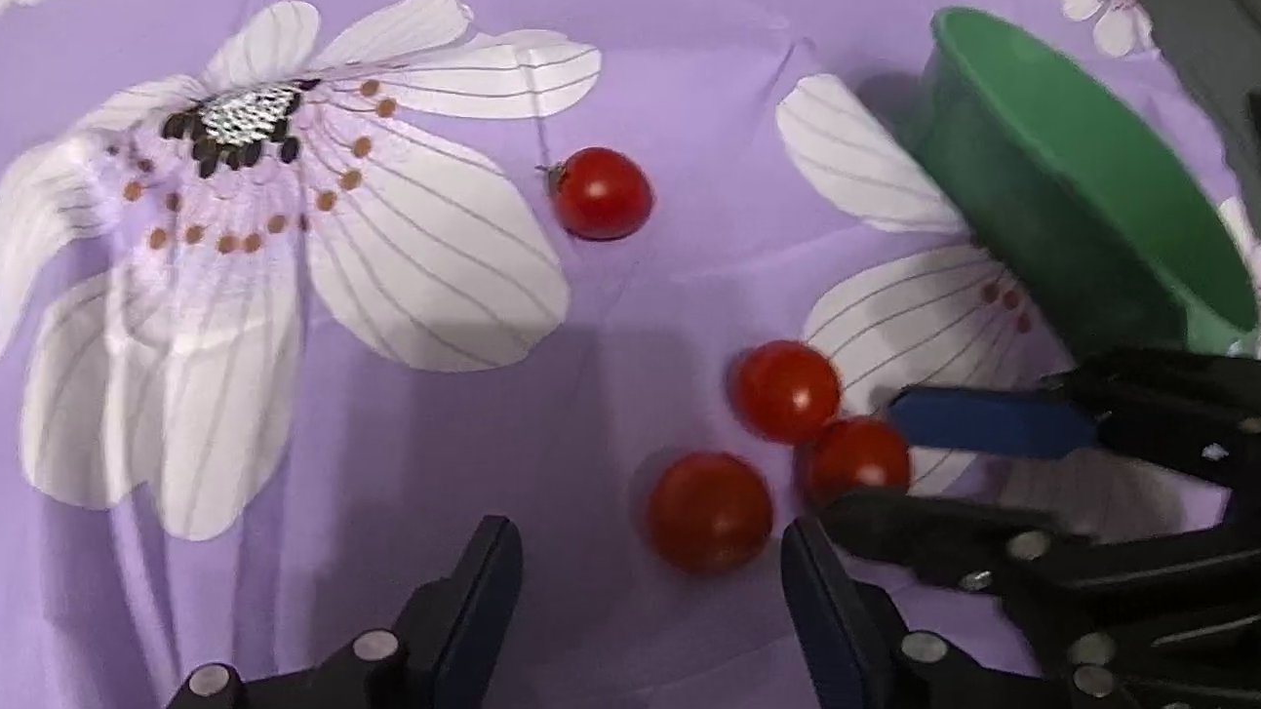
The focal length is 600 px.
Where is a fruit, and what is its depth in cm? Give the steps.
Position in the image: (710, 506)
Edges: (646, 512), (772, 512)
Apparent size = 772 - 646 = 126 px
True size ≈ 2.8 cm
Depth = focal length * true size / apparent size = 600 * 2.8 / 126 = 13.3 cm
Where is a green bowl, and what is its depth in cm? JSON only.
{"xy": [1057, 176], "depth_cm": 14.7}
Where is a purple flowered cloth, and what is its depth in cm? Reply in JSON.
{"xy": [245, 308], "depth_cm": 13.4}
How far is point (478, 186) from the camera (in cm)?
17.2
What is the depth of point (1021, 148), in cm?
15.5
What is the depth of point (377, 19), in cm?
21.0
